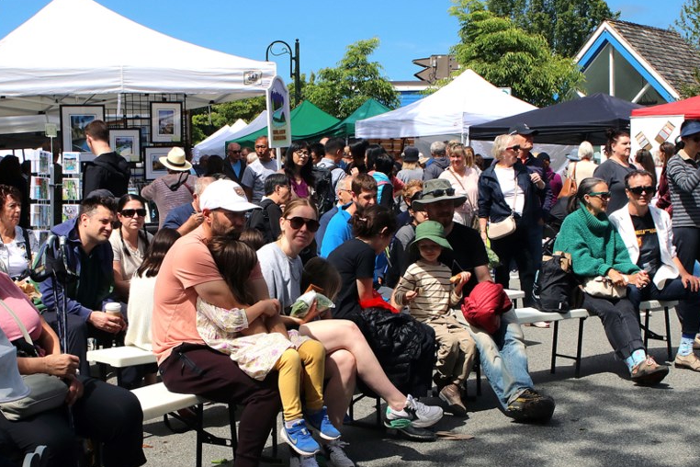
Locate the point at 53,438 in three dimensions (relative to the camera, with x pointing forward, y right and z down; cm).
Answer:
(349, -118, 81)

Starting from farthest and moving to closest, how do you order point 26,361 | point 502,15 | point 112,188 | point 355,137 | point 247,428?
1. point 502,15
2. point 355,137
3. point 112,188
4. point 247,428
5. point 26,361

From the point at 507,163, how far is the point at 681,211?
5.93ft

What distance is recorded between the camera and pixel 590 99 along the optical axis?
48.4ft

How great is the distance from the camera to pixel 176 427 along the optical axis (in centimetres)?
575

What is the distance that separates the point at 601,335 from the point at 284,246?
14.5 feet

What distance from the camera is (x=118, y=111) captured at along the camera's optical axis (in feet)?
35.2

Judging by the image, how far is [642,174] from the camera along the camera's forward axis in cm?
726

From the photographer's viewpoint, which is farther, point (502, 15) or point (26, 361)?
point (502, 15)

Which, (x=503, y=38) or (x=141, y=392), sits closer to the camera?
(x=141, y=392)

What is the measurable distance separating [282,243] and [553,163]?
18.6 metres

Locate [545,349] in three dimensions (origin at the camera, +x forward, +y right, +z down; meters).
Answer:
(7.99, 1.74, 1.04)

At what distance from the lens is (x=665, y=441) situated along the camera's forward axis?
5340mm

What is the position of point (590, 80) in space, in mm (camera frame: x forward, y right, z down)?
(28289, 7570, -4827)

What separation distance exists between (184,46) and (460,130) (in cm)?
734

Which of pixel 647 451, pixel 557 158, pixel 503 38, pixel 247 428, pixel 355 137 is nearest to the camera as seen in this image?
pixel 247 428

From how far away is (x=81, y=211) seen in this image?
558cm

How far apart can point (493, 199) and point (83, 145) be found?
16.4 ft

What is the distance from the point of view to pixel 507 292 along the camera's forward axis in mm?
7161

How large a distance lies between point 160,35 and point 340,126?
9970 mm

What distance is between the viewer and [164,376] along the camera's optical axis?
4.55 meters

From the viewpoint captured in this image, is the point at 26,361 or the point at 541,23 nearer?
the point at 26,361

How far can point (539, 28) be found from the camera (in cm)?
6667
